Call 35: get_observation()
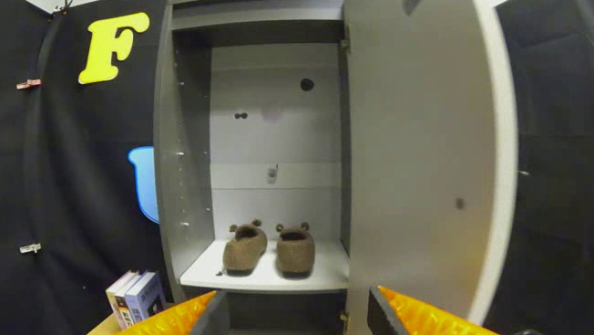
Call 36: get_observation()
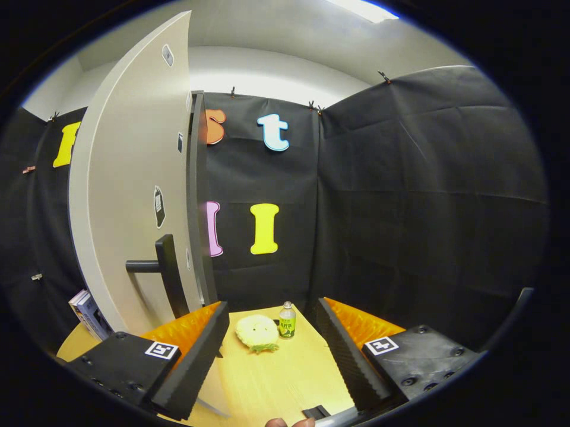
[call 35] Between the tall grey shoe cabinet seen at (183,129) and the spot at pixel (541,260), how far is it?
approx. 119.9 cm

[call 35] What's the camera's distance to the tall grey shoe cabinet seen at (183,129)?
approx. 60.7 cm

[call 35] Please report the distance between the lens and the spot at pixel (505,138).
approx. 13.1 cm

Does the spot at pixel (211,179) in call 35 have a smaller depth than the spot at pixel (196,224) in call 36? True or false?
false

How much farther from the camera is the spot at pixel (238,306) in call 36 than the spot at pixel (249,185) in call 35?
25.8 cm

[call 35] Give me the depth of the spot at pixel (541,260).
approx. 73.7 cm

